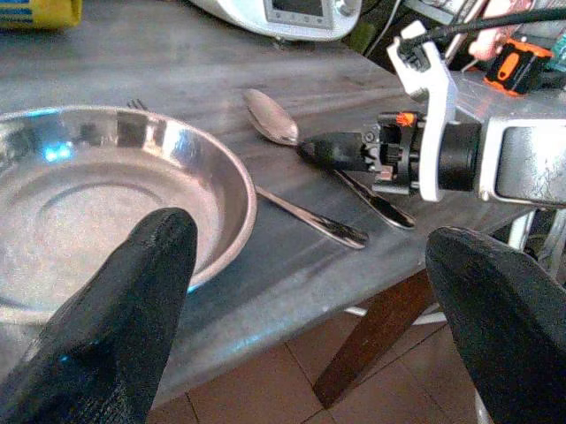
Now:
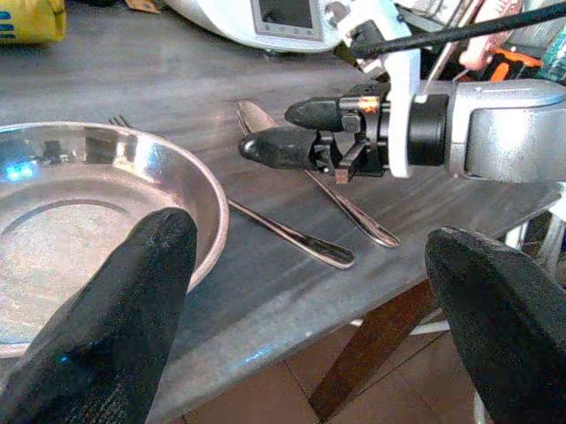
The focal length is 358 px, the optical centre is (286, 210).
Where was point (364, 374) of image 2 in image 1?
[369, 361]
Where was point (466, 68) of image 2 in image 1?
[475, 58]
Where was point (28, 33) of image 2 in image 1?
[45, 17]
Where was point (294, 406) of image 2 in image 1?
[299, 393]
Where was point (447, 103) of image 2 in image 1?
moved
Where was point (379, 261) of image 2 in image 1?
[393, 243]
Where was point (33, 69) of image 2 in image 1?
[50, 53]
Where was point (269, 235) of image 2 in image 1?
[286, 216]
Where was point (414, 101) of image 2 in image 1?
moved
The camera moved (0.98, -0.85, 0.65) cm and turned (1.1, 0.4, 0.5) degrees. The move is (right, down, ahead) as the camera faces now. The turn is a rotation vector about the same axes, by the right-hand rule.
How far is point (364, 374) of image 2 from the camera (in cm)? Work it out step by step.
Match in image 1: (369, 361)
Lens distortion: small
Without the rotation = (369, 361) rotated by (-1.1, -0.4, -0.5) degrees = (368, 368)
Parallax in y = 368 − 374 = -6 px, too small to triangulate
Depth ≈ 72.2 cm
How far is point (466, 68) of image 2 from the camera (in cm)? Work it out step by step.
Match in image 1: (475, 58)
Lens distortion: small
Without the rotation = (475, 58) rotated by (-1.1, -0.4, -0.5) degrees = (469, 65)
Parallax in x = 469 − 466 = 3 px, too small to triangulate
Depth ≈ 75.5 cm
